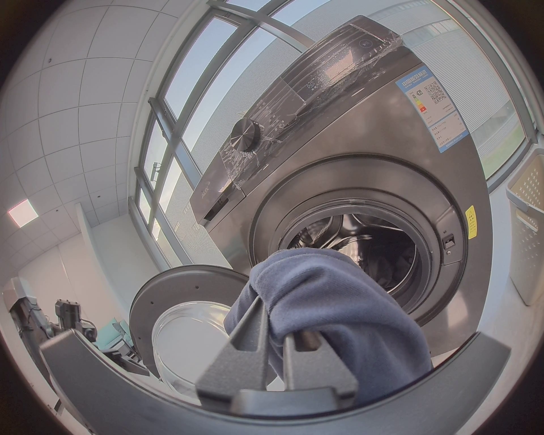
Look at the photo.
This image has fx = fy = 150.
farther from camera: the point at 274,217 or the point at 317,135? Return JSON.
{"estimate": "point at 274,217"}
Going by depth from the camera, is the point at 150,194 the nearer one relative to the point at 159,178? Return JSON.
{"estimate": false}
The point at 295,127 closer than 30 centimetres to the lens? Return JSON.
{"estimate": true}
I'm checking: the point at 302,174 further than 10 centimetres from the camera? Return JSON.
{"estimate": true}
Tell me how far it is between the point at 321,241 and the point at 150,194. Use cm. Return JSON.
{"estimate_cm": 310.5}
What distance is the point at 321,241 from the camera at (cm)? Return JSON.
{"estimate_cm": 58.1}
